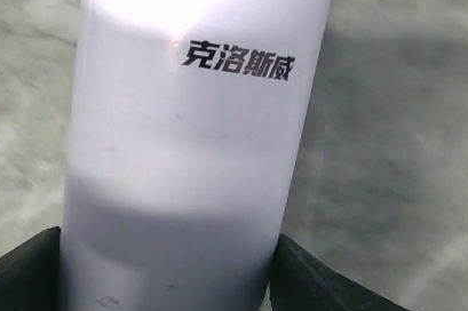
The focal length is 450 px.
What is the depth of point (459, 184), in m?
0.151
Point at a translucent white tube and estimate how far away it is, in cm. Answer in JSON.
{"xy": [206, 4], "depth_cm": 8.9}
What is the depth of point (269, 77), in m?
0.097
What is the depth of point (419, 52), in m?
0.144
